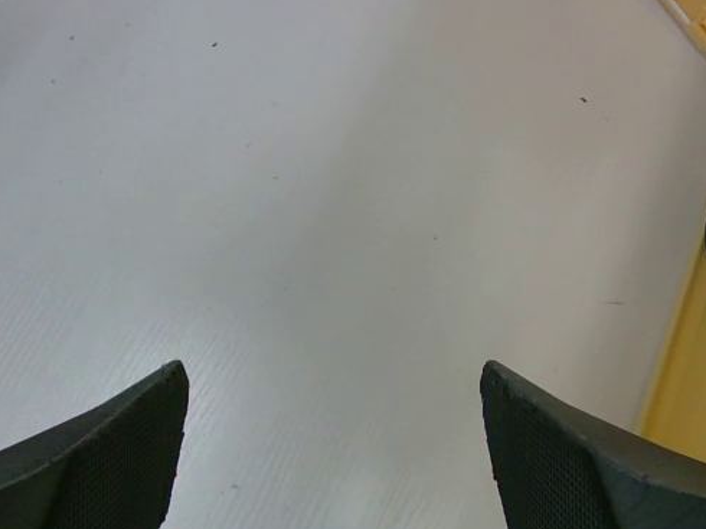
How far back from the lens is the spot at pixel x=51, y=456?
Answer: Depth: 83mm.
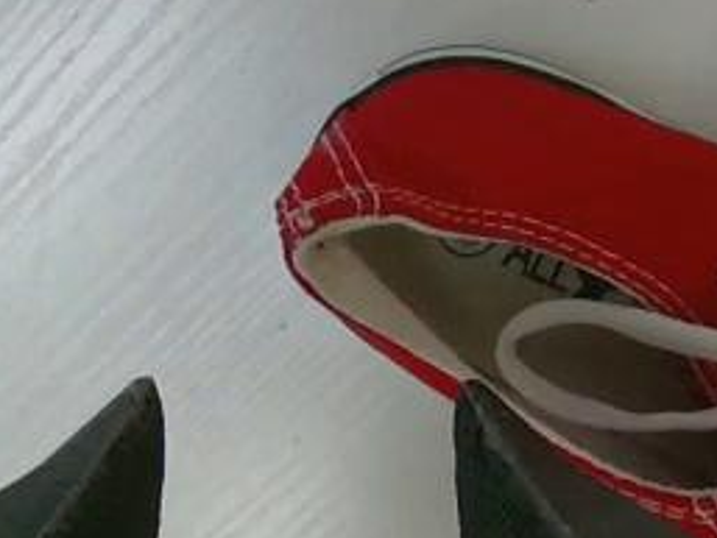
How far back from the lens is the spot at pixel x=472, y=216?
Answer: Depth: 175mm.
